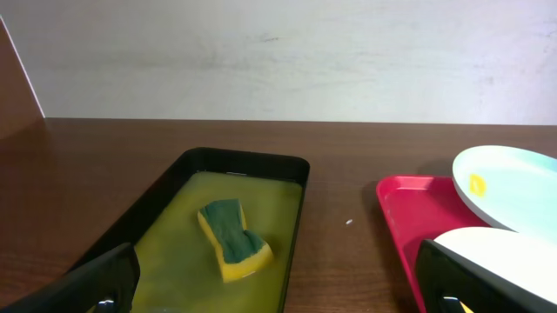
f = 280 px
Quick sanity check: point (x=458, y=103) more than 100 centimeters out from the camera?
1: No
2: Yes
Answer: 1
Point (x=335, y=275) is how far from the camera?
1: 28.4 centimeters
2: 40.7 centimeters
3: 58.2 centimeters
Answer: 1
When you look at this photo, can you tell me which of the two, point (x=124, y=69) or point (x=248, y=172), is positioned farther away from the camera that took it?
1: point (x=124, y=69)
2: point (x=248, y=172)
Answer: 1
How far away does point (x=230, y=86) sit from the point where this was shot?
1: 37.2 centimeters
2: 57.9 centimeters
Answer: 2
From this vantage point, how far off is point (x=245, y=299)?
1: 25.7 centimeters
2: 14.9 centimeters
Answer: 1
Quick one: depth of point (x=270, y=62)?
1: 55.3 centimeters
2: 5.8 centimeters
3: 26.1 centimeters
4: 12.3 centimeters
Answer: 1
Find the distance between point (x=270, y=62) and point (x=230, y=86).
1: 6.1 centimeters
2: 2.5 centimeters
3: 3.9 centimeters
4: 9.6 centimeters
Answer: 4
